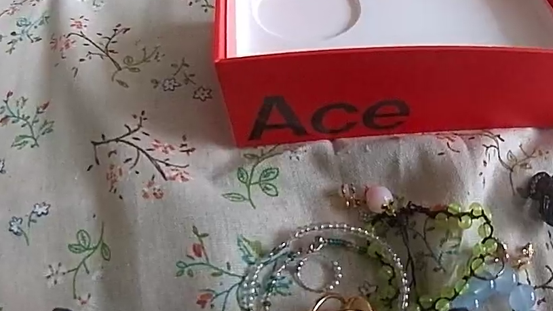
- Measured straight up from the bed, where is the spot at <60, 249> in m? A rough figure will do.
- roughly 0.00 m
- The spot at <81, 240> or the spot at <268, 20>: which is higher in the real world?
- the spot at <268, 20>
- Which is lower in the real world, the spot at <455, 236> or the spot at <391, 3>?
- the spot at <455, 236>
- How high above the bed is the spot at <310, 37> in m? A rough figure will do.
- roughly 0.03 m
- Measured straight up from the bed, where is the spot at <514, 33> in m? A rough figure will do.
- roughly 0.05 m
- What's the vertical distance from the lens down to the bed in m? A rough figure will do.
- roughly 0.16 m
